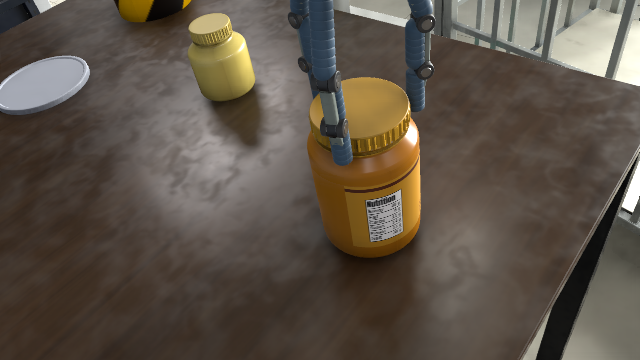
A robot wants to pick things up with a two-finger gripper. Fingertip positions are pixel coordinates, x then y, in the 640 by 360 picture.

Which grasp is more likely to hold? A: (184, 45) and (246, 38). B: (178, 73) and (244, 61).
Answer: A

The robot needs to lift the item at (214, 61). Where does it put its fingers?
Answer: [[183, 55], [247, 37]]

